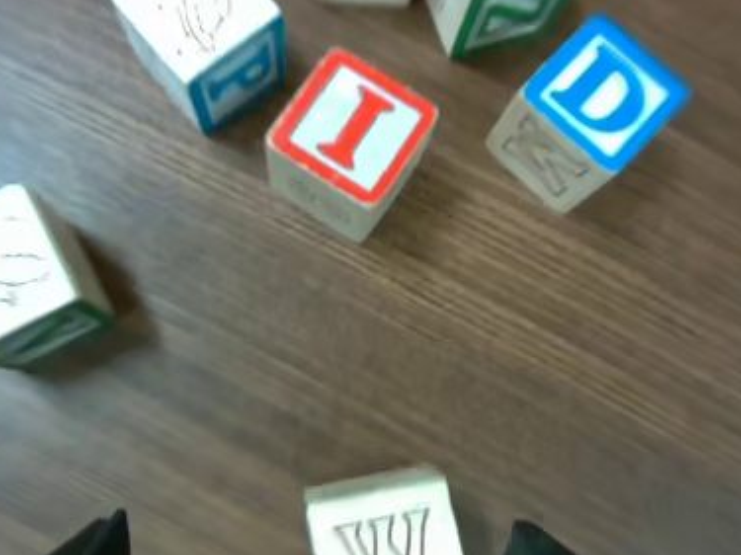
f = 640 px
true width of the red-faced cube at [350, 131]	3.3 centimeters
true distance the small wooden cube at [8, 281] to the red-faced cube at [350, 131]	8.4 centimeters
measured depth of the small wooden cube at [8, 281]	14.0 centimeters
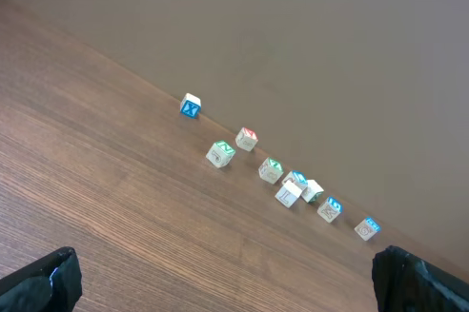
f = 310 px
true width of the small wooden cube at [219, 154]	3.6 centimeters
true distance the small wooden cube at [219, 154] to the pale cube at [368, 227]	31.8 centimeters
measured depth of the pale cube at [368, 227]	57.5 centimeters
